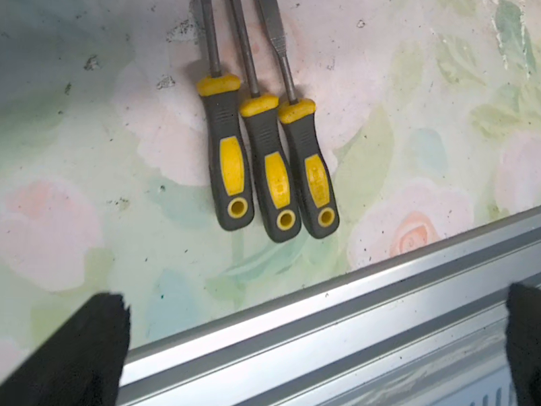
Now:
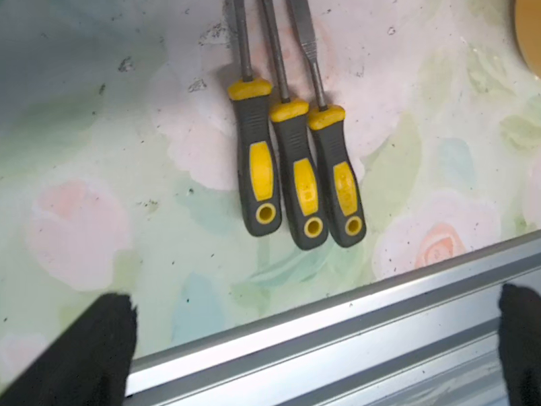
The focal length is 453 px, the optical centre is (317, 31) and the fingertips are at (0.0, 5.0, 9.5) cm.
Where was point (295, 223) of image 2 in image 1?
[268, 217]
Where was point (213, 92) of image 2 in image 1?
[182, 88]
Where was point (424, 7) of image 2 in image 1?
[393, 0]
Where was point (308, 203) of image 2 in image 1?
[280, 196]
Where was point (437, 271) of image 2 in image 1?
[411, 259]
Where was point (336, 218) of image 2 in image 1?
[309, 210]
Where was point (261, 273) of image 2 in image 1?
[236, 267]
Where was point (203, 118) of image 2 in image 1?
[172, 114]
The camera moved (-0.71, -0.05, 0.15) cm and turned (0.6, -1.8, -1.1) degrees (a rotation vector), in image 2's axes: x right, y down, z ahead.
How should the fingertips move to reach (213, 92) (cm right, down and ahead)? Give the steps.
Same point in image 1: (182, 88)
Lens distortion: small
Without the rotation = (182, 88) rotated by (-0.6, 1.8, 1.1) degrees = (196, 90)
Shift in x = 196 - 213 = -17 px
Pixels from centre = 196 - 317 = -121 px
Depth = (focal length × move right - pixels from centre × move ahead) / shift = (453 × (-0.71) - (-121) × 0.15) / (-17) = (-321.63 - (-18.15)) / (-17) = -303.48 / (-17) = 17.9 cm
Right of the camera ≈ -4.1 cm
Down from the camera ≈ 2.2 cm
Offset = (right, down, depth) - fingertips = (-4.1, 2.2, 17.9) - (0.0, 5.0, 9.5) = (-4.1, -2.8, 8.4) cm
If I closed now, would that point be between the fingertips? no
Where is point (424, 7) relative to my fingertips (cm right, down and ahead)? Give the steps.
Same point in image 1: (393, 0)
Lens distortion: small
Without the rotation = (393, 0) rotated by (-0.6, 1.8, 1.1) degrees = (408, 6)
Shift in x = 408 - 424 = -16 px
Pixels from centre = 408 - 317 = 91 px
Depth = (focal length × move right - pixels from centre × move ahead) / shift = (453 × (-0.71) - 91 × 0.15) / (-16) = (-321.63 - 13.65) / (-16) = -335.28 / (-16) = 21.0 cm
Right of the camera = (x - centre x) × depth / focal length = (424 - 317) × 21.0 / 453 = 5.0 cm
Down from the camera = (y - centre y) × depth / focal length = (7 - 31) × 21.0 / 453 = -1.1 cm
Offset = (right, down, depth) - fingertips = (5.0, -1.1, 21.0) - (0.0, 5.0, 9.5) = (5.0, -6.1, 11.5) cm
If I closed now, would that point be between the fingertips? no
